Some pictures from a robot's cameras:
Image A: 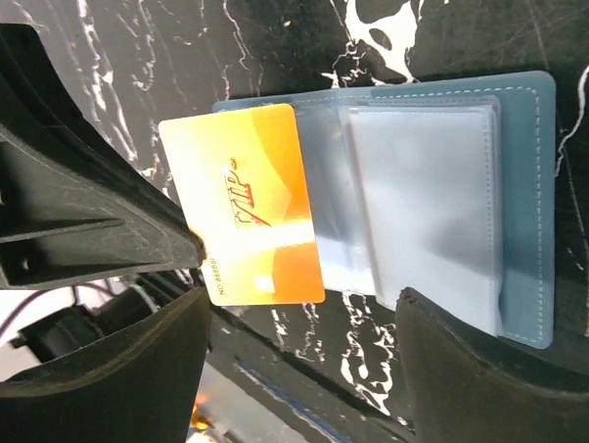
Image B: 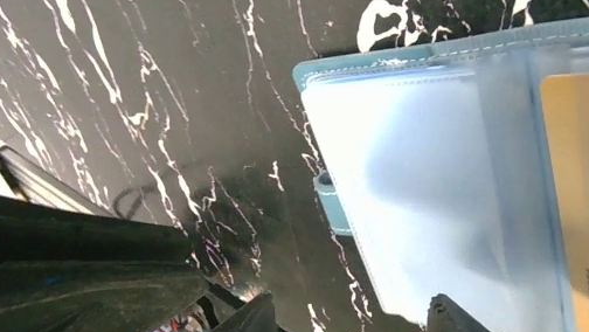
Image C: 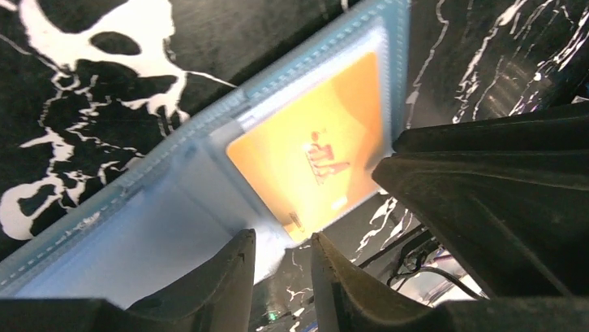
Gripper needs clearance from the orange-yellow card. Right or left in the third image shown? left
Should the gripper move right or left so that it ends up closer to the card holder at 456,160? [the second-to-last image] right
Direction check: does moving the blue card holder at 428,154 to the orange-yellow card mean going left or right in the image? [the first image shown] left
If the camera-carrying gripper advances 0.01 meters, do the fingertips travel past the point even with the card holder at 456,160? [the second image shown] no
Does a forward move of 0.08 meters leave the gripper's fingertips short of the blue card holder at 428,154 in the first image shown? no
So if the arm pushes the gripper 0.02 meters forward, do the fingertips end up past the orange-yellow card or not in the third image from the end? no
